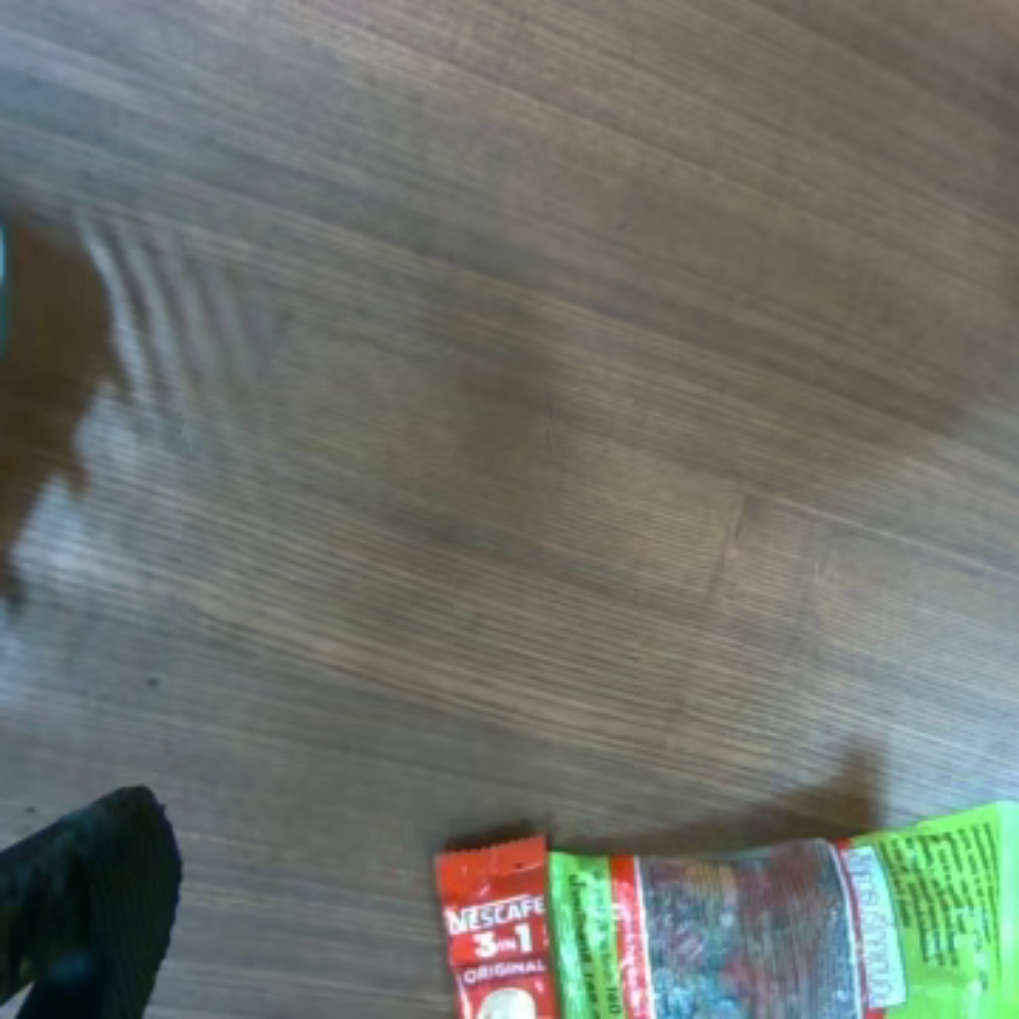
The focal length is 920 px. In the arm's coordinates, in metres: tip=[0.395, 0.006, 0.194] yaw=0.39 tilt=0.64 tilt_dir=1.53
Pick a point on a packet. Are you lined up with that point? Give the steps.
Packet: pixel (890, 924)
Where the gripper would land, going straight down: (437, 690)
Gap right in the picture ≈ 0.137 m
Gap up in the picture ≈ -0.071 m
Picture right, in the arm's axes = (cos(yaw), sin(yaw)) = (cos(0.39), sin(0.39)) = (0.925, 0.380)
Picture up, in the arm's axes = (-sin(yaw), cos(yaw)) = (-0.380, 0.925)
Move = gap right × picture right + gap up × picture up = 0.137 × (0.925, 0.380) + (-0.071) × (-0.380, 0.925) = (0.154, -0.014) m
New position = tip + move = (0.395, 0.006) + (0.154, -0.014) = (0.549, -0.008) m
Length of the move = √(0.154² + (-0.014)²) = 0.155 m
Lined up (within 0.02 m)? 0.155 ≥ 0.02, so no
